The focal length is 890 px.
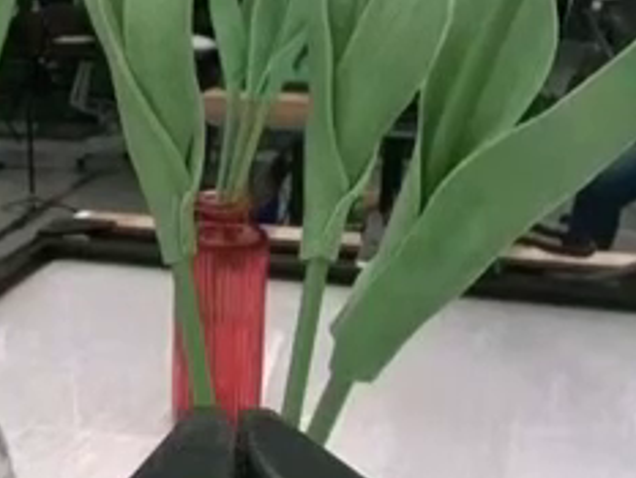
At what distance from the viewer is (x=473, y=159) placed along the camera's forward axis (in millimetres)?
162

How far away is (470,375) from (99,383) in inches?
9.70

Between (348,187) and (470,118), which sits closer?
(470,118)

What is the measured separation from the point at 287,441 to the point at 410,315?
0.076 metres

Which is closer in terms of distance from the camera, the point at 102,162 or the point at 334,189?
the point at 334,189

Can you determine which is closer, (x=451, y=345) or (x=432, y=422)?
(x=432, y=422)

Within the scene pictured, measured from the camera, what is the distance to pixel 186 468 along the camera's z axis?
8.5 centimetres

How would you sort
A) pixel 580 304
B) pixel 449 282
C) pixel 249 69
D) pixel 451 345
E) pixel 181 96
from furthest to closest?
pixel 580 304
pixel 451 345
pixel 249 69
pixel 181 96
pixel 449 282

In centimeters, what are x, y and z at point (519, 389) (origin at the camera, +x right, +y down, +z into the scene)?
(12.7, 9.8, 59.9)

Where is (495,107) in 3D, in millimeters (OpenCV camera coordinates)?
(32, -24, 174)

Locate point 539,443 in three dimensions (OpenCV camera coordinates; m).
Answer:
(0.122, 0.116, 0.524)

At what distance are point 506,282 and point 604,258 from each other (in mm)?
124

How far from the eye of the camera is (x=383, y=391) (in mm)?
577

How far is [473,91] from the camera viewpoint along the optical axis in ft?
0.569

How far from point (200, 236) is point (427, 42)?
0.310m

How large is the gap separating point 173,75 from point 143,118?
0.037 ft

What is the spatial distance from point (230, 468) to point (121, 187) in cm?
461.0

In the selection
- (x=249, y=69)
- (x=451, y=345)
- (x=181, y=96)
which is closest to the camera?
(x=181, y=96)

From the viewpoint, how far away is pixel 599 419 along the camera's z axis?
0.563 m

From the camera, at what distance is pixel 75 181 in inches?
182.66

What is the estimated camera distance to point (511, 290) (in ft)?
2.526

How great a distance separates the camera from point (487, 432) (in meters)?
0.534

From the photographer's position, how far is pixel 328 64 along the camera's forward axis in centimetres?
19.4
